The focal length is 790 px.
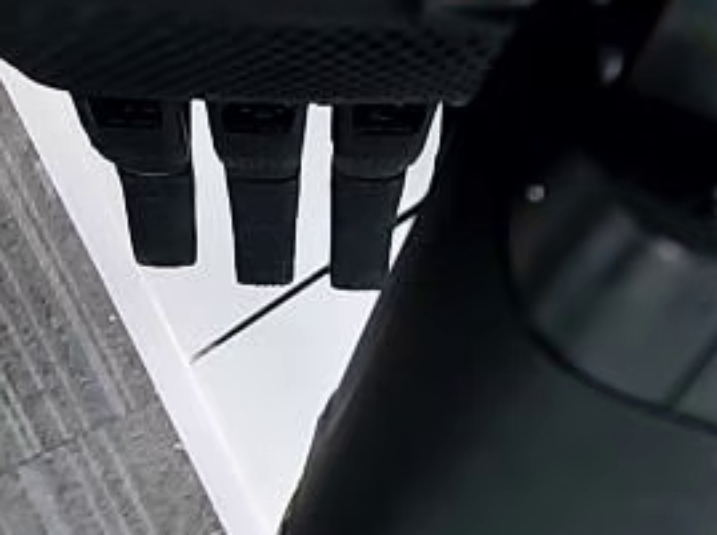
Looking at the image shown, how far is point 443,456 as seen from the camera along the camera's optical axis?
56 millimetres

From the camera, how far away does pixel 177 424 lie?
21.88 inches

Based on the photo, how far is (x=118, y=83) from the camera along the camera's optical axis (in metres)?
0.088

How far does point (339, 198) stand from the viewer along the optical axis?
0.528ft

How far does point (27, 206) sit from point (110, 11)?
53.4 cm

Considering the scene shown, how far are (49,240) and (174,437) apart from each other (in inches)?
6.60

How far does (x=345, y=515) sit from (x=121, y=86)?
54mm

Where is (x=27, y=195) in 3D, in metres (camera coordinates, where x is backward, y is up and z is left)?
(-0.562, 0.052, 0.236)

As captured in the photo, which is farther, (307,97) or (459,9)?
(307,97)

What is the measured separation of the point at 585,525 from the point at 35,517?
532 mm

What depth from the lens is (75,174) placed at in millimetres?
534

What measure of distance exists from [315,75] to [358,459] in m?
0.043

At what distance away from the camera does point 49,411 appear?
53.0 cm

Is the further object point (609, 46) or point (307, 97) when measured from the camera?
point (307, 97)

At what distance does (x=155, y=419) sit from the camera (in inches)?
22.04

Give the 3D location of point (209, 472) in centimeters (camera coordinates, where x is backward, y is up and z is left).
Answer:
(-54.1, -14.3, 10.4)

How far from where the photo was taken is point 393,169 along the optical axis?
0.482 ft

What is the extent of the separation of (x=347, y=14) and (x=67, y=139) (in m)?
0.506

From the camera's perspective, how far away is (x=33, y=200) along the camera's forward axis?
562 mm

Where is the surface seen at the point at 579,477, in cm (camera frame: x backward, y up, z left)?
(-5.3, -1.4, -1.5)
